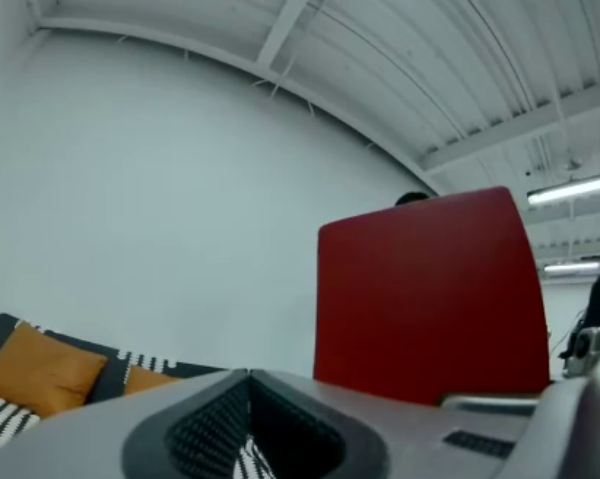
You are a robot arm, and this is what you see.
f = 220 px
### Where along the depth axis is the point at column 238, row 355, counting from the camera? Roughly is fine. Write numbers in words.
Four feet.

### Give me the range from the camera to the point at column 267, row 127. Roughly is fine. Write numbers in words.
Five feet.

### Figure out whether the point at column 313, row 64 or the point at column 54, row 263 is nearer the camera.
The point at column 54, row 263.

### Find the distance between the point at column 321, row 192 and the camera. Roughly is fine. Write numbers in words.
Six feet.

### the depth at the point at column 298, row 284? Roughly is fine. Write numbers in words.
Five feet.

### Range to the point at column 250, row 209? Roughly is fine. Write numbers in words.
Four feet.

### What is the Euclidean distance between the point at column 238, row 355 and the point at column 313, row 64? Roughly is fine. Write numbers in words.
Seven feet.

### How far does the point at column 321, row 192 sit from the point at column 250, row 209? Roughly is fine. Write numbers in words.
Two feet.

